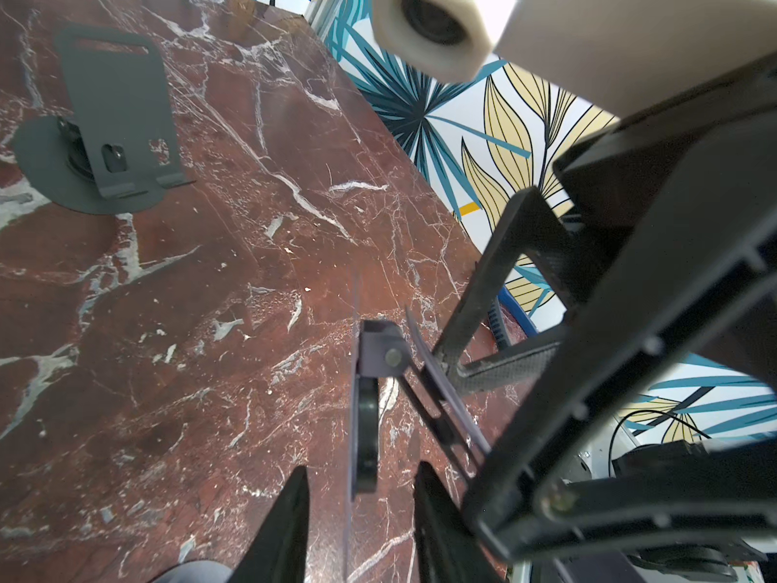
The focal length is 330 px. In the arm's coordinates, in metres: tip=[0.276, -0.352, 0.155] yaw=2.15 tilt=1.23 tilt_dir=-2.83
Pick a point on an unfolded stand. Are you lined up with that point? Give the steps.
Unfolded stand: pixel (108, 125)
Where the gripper would land if it went straight down: (362, 475)
Offset right in the image ≈ -0.127 m
Offset up in the image ≈ 0.171 m
Image right, in the arm's axes = (cos(yaw), sin(yaw)) = (cos(2.15), sin(2.15)) = (-0.547, 0.837)
Image up, in the arm's axes = (-sin(yaw), cos(yaw)) = (-0.837, -0.547)
Move = offset right · image right + offset up · image up = -0.127 · (-0.547, 0.837) + 0.171 · (-0.837, -0.547) = (-0.074, -0.200) m
New position = tip + move = (0.276, -0.352) + (-0.074, -0.200) = (0.202, -0.552) m
Distance to move = √((-0.074)² + (-0.200)²) = 0.213 m
Lined up (within 0.02 m)? 0.213 ≥ 0.02, so no
